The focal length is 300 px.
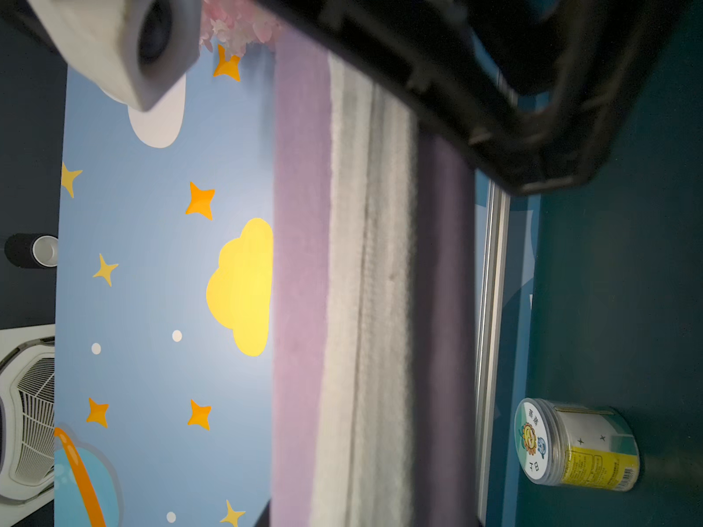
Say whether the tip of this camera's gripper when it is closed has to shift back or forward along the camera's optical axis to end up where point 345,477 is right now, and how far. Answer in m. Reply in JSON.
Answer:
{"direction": "back", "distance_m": 0.030}

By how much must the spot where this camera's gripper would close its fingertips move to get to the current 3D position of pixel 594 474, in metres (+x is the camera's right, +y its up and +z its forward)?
(0.223, -0.129, 0.163)

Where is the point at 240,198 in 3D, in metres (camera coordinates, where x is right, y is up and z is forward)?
(-0.205, 0.110, 0.562)

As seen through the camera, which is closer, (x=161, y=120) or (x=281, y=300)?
(x=281, y=300)

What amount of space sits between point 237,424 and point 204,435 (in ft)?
0.267

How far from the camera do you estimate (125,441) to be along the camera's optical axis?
64.1 cm

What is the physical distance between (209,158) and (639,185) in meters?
0.636

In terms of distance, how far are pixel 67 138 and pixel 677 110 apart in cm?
96.3

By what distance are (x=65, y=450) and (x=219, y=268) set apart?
572 millimetres

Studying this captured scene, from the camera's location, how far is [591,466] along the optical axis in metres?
0.255

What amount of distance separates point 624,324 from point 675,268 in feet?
0.241

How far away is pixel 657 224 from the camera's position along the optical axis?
27.1cm

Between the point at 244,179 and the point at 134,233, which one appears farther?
the point at 134,233

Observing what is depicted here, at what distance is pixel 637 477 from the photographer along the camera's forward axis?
259 millimetres

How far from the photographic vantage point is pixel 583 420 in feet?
0.904

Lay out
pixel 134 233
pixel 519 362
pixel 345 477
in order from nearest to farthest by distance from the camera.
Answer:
pixel 345 477 → pixel 519 362 → pixel 134 233

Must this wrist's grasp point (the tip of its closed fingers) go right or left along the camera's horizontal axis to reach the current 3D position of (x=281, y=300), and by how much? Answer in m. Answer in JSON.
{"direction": "left", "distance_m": 0.021}

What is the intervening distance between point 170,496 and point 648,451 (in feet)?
2.682

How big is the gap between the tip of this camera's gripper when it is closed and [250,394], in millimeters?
546

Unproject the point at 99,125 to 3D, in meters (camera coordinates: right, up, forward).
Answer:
(-0.501, 0.257, 0.627)

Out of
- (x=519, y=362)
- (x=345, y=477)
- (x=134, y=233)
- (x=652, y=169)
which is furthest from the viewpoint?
(x=134, y=233)

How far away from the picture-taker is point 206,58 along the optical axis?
57.1cm

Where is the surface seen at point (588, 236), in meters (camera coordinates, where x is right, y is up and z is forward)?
(0.303, 0.031, 0.366)

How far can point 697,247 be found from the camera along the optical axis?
0.232m

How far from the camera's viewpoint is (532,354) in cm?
46.5

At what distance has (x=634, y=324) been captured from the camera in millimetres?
284
